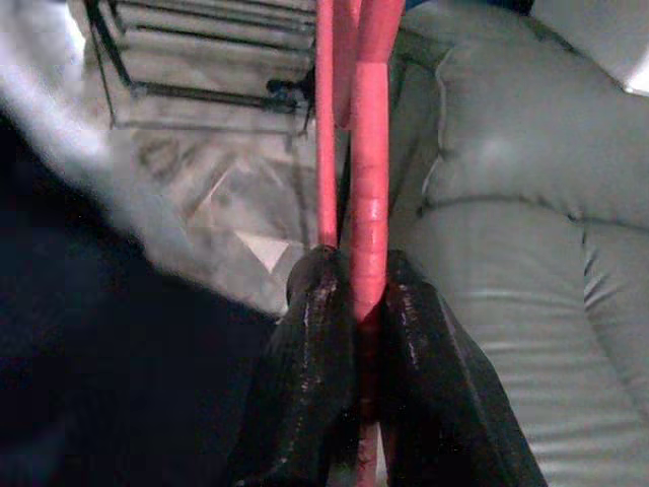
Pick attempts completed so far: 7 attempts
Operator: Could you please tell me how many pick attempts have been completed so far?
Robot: 7 attempts
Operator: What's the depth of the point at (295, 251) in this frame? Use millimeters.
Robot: 1132 millimeters
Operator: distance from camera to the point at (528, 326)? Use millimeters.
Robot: 483 millimeters
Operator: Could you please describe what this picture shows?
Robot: Black gripper fingers are around a long pinkish-red object, with grey padded upholstery on the right and a dark metal rack over a patterned floor on the upper left.
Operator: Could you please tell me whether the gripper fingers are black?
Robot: Yes, they are black.
